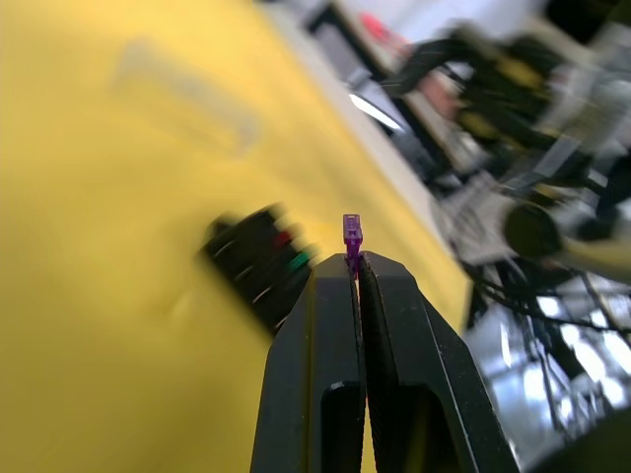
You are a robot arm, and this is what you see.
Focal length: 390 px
true distance point (354, 263) to the purple fuse @ (352, 229) (metres): 0.009
the purple fuse @ (352, 229) depth (from camera) (metres): 0.098
farther from lens, point (417, 75) or point (230, 305): point (417, 75)
point (145, 309) z distance from camera (metres): 0.148
farther one between point (215, 293) and point (327, 346): point (215, 293)
point (354, 263) z distance from camera (metres): 0.095
